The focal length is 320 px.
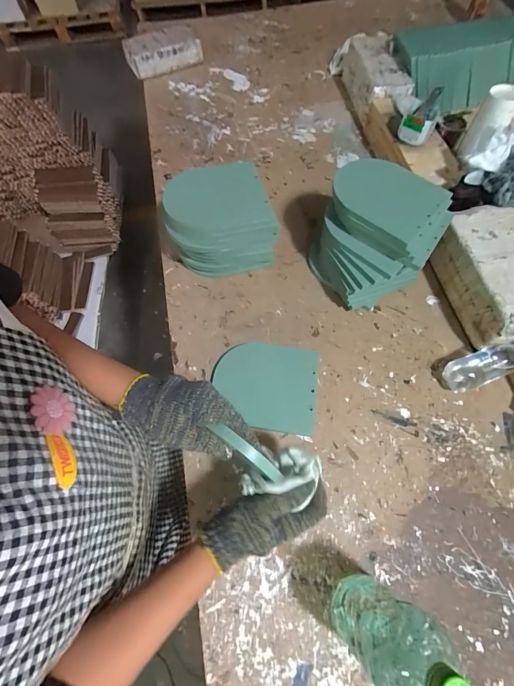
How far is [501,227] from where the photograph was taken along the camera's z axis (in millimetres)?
566

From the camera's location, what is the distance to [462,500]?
0.481 m

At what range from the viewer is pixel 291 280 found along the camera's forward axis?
64.3 cm

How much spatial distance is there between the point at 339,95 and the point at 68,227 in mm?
1317

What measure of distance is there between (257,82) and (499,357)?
3.170 ft

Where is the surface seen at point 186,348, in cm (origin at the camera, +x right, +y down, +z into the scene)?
(-12.8, 1.0, 57.1)

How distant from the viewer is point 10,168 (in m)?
1.494

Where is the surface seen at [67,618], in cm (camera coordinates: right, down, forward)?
(-13.5, 19.6, 22.5)

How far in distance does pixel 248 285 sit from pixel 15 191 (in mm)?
1656

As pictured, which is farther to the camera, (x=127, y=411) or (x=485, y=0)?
(x=485, y=0)

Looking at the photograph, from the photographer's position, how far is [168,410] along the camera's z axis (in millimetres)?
341

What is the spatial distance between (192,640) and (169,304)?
1.150m

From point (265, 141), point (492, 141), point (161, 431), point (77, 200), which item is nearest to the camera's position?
point (161, 431)

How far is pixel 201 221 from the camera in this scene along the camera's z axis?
1.808 feet

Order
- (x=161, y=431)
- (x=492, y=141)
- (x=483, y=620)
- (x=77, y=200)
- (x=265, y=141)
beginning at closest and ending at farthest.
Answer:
(x=161, y=431)
(x=483, y=620)
(x=492, y=141)
(x=265, y=141)
(x=77, y=200)

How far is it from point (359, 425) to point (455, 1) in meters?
1.468

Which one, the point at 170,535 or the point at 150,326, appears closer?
the point at 170,535

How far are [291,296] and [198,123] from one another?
0.604 metres

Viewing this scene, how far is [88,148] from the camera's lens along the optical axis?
4.963 ft

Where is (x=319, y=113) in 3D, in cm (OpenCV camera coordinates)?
(17.3, -62.9, 86.9)

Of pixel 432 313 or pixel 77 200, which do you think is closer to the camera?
pixel 432 313

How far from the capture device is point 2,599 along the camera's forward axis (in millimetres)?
171

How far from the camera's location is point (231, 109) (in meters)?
0.881
